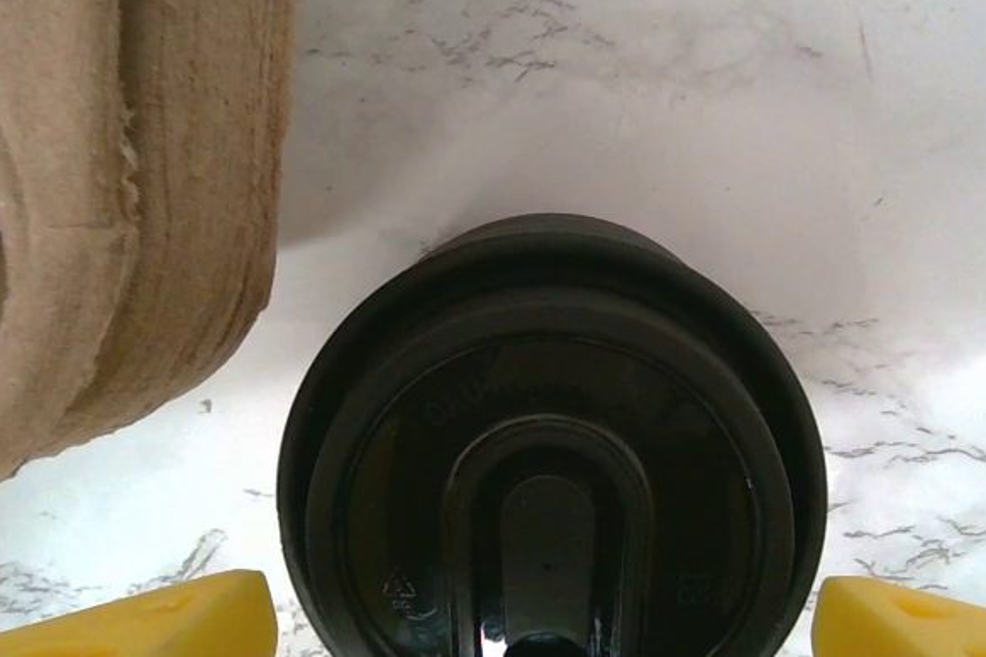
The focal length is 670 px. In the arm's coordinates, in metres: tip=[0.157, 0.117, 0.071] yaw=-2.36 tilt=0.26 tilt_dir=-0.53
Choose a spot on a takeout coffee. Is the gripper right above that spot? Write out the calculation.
Takeout coffee: pixel (549, 498)
Where the gripper would land: (545, 590)
Gap right in the image ≈ 0.001 m
Gap up in the image ≈ 0.015 m
Image right, in the arm's axes = (cos(yaw), sin(yaw)) = (cos(-2.36), sin(-2.36)) = (-0.710, -0.704)
Image up, in the arm's axes = (-sin(yaw), cos(yaw)) = (0.704, -0.710)
Move = gap right × image right + gap up × image up = 0.001 × (-0.710, -0.704) + 0.015 × (0.704, -0.710) = (0.010, -0.011) m
Target = tip + move = (0.157, 0.117) + (0.010, -0.011) = (0.167, 0.106) m
Length of the move = √(0.010² + (-0.011)²) = 0.015 m
Lined up (within 0.02 m)? 0.015 < 0.02, so yes
